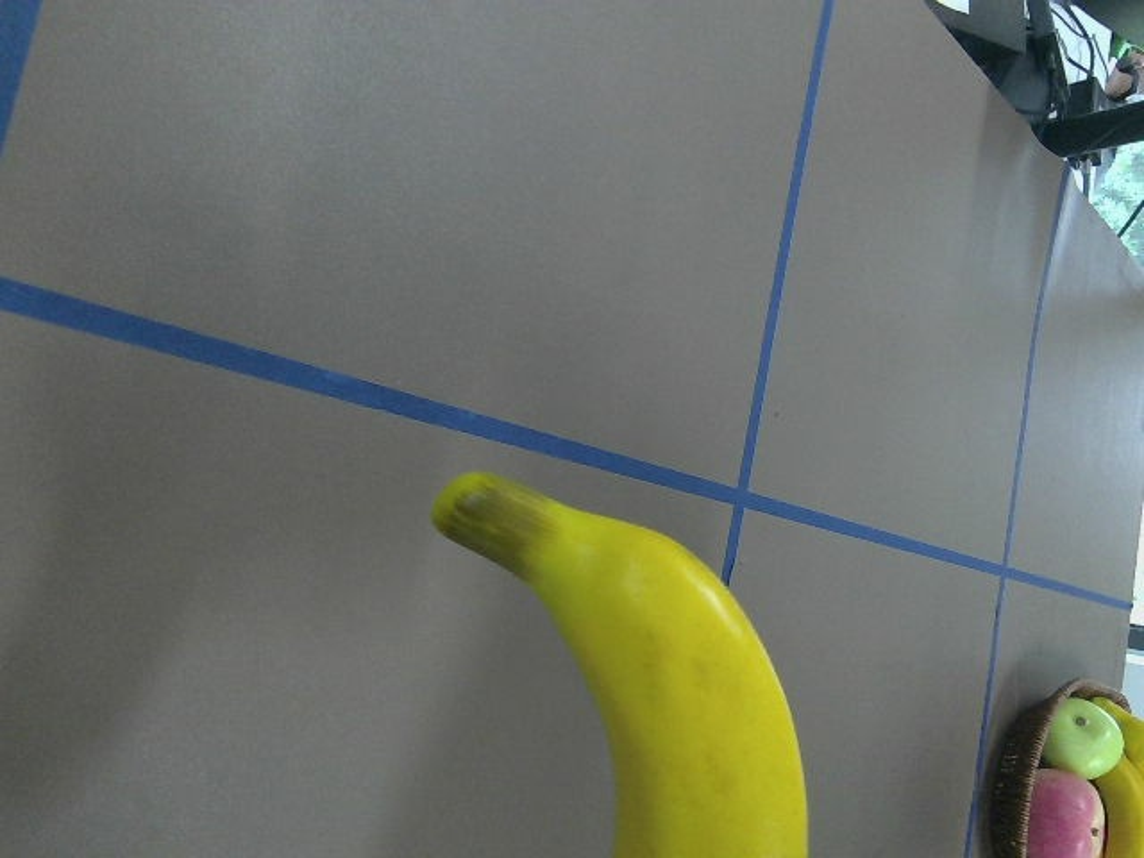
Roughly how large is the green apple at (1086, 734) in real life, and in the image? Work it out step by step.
Physical size ~ 6.7 cm
Edge pixels: (1074, 772), (1096, 706)
Apparent size = sqrt((1096 - 1074)**2 + (772 - 706)**2) = 70 px
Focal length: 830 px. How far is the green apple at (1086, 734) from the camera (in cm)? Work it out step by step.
Depth = focal length * physical size / apparent size = 830 * 6.7 / 70 = 79.4 cm
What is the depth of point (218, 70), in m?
0.294
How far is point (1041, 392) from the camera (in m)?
0.795
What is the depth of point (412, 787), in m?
0.358
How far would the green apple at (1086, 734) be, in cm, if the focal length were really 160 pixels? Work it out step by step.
Depth = focal length * physical size / apparent size = 160 * 6.7 / 70 = 15.3 cm
